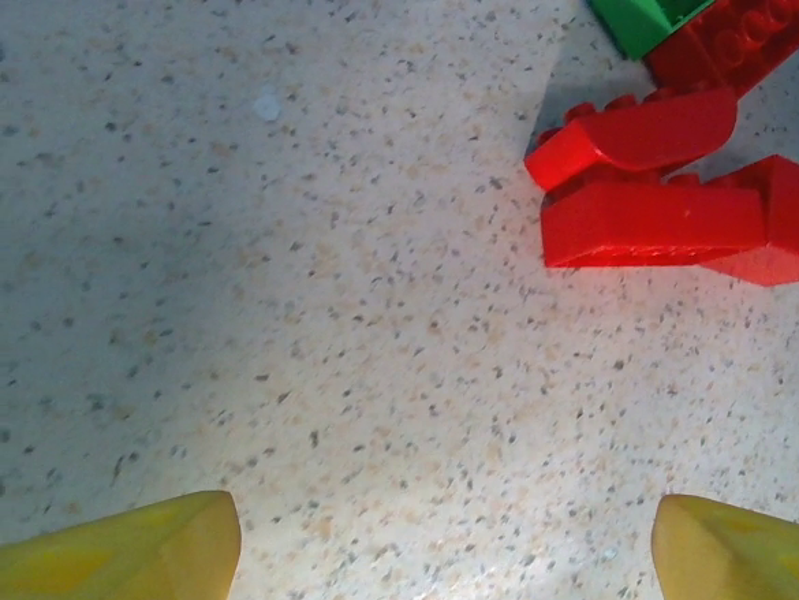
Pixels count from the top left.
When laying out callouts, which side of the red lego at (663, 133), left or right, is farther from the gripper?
Right.
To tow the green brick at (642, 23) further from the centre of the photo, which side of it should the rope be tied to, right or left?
Right.
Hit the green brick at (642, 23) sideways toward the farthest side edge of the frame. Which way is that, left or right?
Left.
